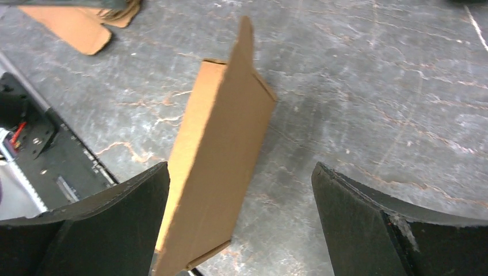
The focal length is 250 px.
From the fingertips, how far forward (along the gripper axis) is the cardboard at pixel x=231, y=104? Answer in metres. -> Approx. 0.060 metres
